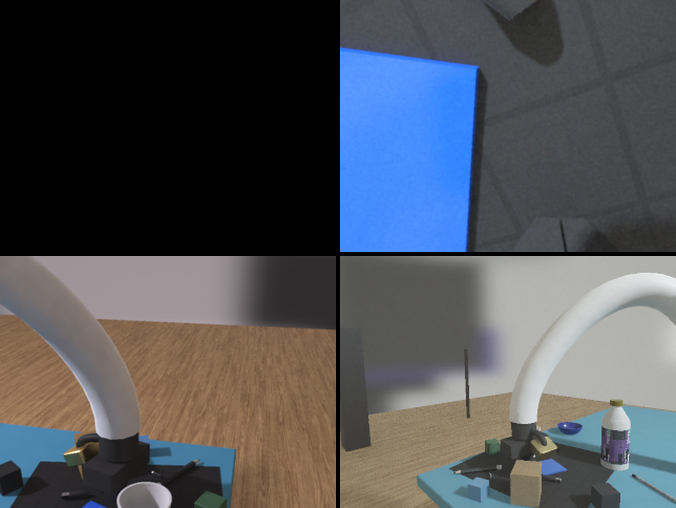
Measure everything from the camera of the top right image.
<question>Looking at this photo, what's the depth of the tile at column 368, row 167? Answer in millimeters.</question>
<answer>It's about 76 millimeters away.</answer>
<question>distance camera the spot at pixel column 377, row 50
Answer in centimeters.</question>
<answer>The camera is 6.9 centimeters from the spot at pixel column 377, row 50.</answer>
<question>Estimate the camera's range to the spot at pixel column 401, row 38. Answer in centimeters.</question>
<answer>Roughly 6.7 centimeters from the viewpoint.</answer>
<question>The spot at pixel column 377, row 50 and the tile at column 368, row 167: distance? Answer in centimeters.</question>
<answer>Somewhere around 2.8 centimeters.</answer>
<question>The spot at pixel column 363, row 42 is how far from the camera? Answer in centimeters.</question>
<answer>That's 6.8 centimeters.</answer>
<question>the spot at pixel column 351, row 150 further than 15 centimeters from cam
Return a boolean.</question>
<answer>False</answer>
